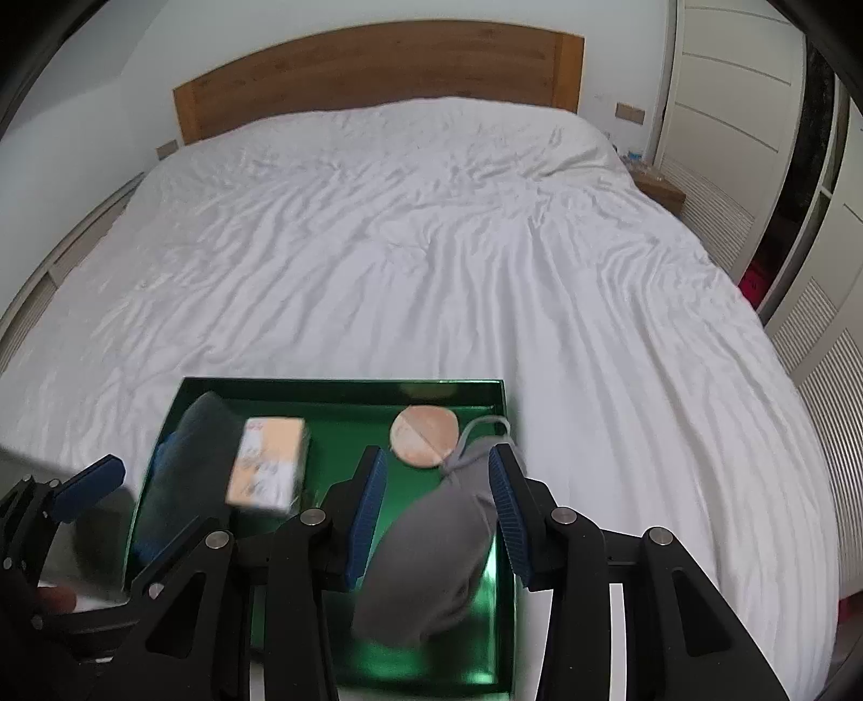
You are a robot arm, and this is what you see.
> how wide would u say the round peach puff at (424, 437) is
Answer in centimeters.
Somewhere near 6 centimeters.
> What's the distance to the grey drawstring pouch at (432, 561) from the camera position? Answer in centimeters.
Roughly 17 centimeters from the viewpoint.
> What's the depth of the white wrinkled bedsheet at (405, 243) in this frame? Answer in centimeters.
That's 47 centimeters.
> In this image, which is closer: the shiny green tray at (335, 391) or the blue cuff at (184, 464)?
It looks like the blue cuff is nearer.
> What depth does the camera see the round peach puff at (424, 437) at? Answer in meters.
Looks like 0.28 meters.
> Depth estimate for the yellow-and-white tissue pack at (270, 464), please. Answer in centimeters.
The camera is 24 centimeters from the yellow-and-white tissue pack at (270, 464).
